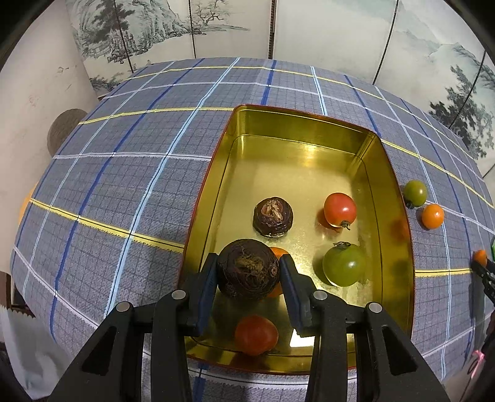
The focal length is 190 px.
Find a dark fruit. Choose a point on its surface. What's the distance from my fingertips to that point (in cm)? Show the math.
Where the fingertips would meet: pixel (247, 258), depth ~ 13.1 cm
Dark fruit: pixel (247, 268), depth ~ 9.9 cm
Forward = object depth - fingertip depth = 9.9 - 13.1 = -3.2 cm
Right of the fingertips ~ 0.0 cm
Down from the fingertips ~ -0.3 cm
Straight-line distance = sqrt(forward**2 + right**2 + down**2) = sqrt((-3.2)**2 + 0.0**2 + (-0.3)**2) = 3.2 cm
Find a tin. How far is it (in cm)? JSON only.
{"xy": [309, 124], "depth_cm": 19.9}
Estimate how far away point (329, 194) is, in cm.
19.3
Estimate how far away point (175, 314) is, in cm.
6.1
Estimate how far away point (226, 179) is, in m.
0.197
